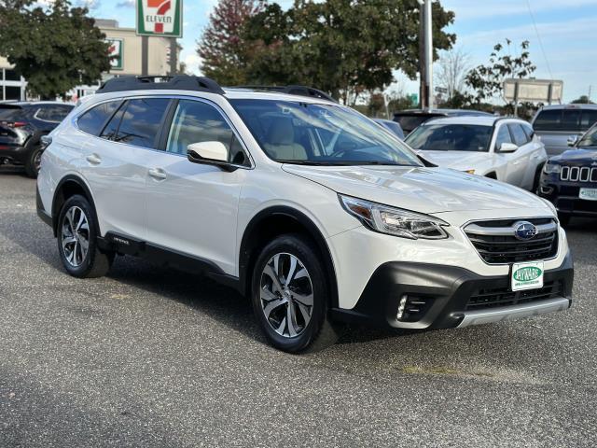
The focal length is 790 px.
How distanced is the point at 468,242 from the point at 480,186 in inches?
30.7

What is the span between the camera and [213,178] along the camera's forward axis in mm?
5426

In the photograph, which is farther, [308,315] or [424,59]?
[424,59]

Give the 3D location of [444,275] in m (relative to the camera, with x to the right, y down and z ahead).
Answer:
(0.81, 0.29, 4.39)

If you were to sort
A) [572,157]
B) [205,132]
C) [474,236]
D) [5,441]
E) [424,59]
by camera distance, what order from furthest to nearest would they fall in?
[424,59] → [572,157] → [205,132] → [474,236] → [5,441]

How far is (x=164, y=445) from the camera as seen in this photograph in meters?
3.57

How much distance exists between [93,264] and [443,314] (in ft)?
11.6

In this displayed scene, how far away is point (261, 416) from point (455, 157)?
7845mm

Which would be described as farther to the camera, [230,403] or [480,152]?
[480,152]

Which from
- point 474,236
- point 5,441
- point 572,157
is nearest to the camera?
point 5,441

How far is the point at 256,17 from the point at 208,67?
1516 cm

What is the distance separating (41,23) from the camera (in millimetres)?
29891

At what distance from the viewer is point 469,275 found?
14.5ft

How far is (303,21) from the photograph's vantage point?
101 feet

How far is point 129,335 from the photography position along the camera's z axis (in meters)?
5.30

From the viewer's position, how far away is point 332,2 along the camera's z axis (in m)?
30.1

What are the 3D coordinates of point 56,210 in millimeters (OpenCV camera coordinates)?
(-2239, -125, 7324)

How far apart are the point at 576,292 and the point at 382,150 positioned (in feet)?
7.84

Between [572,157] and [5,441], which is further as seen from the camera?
[572,157]

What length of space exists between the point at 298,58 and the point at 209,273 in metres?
25.3

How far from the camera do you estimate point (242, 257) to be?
17.1 feet

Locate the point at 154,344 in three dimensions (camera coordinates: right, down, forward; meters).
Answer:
(-0.93, 0.78, 5.10)

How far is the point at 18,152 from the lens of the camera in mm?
16422
